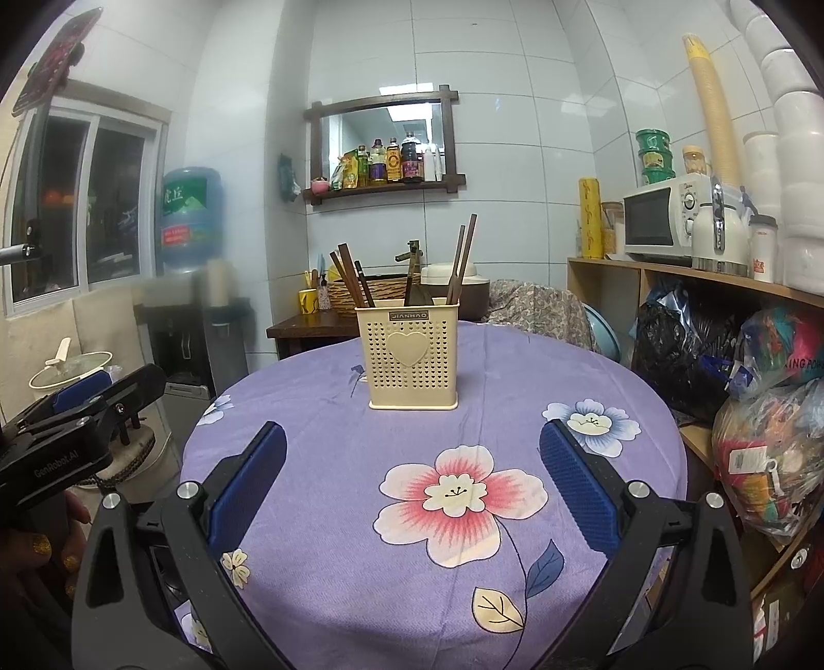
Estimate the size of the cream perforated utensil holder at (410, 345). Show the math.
Physical span ≈ 12.8 cm
Edge pixels: (363, 353), (456, 353)
Apparent span = 456 − 363 = 93 px
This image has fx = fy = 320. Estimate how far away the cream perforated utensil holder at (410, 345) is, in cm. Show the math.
Distance = focal length × physical span ÷ apparent span = 320 × 12.8 ÷ 93 = 44.0 cm
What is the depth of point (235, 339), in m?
1.129
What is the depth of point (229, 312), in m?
0.975
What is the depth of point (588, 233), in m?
1.149
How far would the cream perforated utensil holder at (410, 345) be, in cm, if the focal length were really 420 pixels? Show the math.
Distance = focal length × physical span ÷ apparent span = 420 × 12.8 ÷ 93 = 57.8 cm
